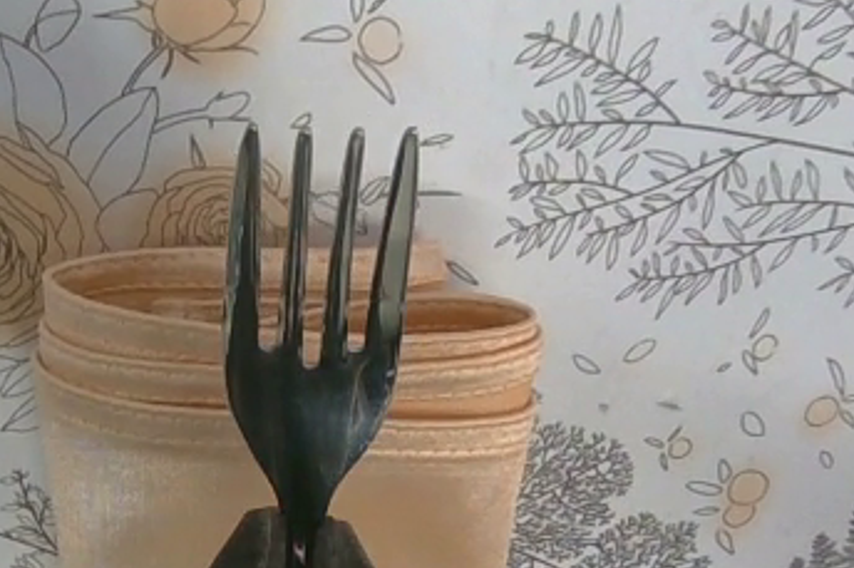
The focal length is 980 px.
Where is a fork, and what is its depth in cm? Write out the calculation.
Pixel: (309, 420)
Edges: (226, 354), (394, 371)
Size in pixels = √((394 - 226)² + (371 - 354)²) = 169 px
True size ≈ 2.3 cm
Depth = focal length × true size / size in pixels = 980 × 2.3 / 169 = 13.3 cm
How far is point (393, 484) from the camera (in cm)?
16.9
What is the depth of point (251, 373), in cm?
13.2
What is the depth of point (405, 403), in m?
0.16
